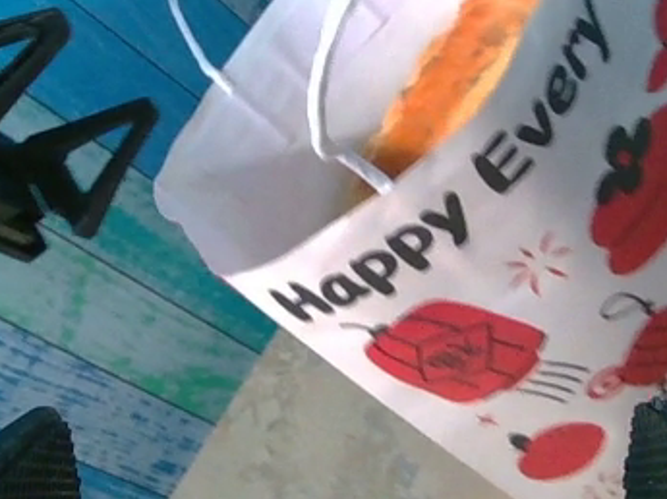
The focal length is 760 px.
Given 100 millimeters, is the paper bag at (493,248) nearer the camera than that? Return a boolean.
false
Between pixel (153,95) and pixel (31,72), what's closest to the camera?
pixel (31,72)
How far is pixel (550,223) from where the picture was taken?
226 millimeters
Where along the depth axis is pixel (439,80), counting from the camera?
347 millimeters
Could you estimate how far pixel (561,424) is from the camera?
292 millimeters
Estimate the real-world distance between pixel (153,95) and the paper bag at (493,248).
484 millimeters
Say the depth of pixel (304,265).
221 millimeters
